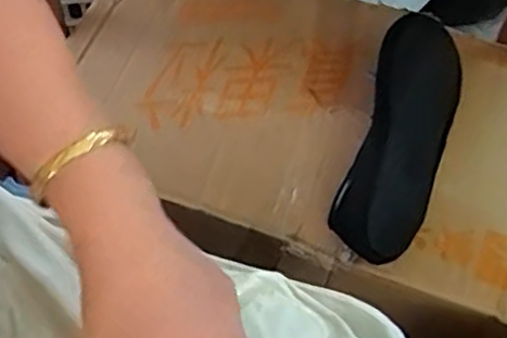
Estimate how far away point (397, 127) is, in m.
0.63
